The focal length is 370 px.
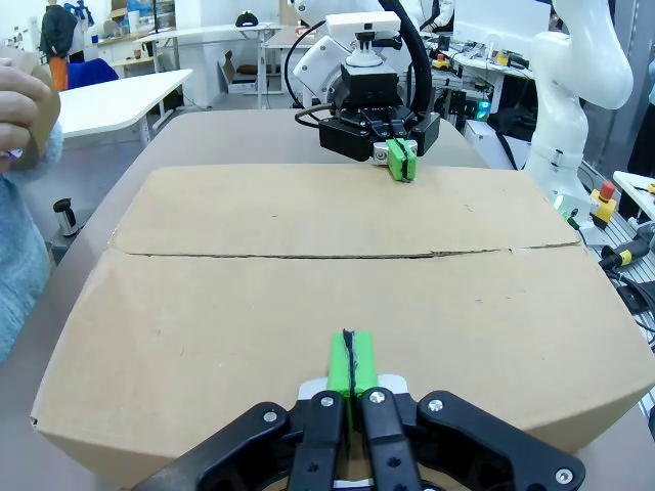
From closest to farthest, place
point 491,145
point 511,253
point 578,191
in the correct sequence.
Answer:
point 511,253, point 578,191, point 491,145

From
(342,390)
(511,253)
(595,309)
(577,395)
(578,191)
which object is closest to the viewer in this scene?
(342,390)

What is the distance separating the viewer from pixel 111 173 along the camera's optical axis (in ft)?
7.779

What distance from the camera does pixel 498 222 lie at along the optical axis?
0.254 meters

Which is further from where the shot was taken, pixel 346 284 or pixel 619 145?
pixel 619 145

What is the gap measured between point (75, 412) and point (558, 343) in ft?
0.766

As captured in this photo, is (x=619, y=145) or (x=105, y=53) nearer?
(x=619, y=145)

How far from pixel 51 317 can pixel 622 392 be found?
453 millimetres

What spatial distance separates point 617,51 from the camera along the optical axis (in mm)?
390

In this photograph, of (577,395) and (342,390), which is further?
(577,395)

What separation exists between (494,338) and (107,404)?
7.14 inches

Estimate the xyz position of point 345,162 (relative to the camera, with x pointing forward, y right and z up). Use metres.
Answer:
(0.550, 0.029, 0.134)

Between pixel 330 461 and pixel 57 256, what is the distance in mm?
1453

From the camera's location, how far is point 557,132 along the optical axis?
57.3 cm

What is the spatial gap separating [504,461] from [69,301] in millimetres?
389

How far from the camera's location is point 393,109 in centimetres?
35.2

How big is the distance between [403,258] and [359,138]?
142 millimetres

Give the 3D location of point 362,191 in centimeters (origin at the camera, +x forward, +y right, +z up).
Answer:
(28.2, 2.8, 4.5)

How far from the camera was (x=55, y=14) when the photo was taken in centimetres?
281.7

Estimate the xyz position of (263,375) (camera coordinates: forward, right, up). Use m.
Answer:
(0.149, -0.027, -0.053)

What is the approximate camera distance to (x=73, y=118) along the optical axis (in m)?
0.834

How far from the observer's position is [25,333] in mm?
272

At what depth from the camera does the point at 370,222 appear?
0.249 meters
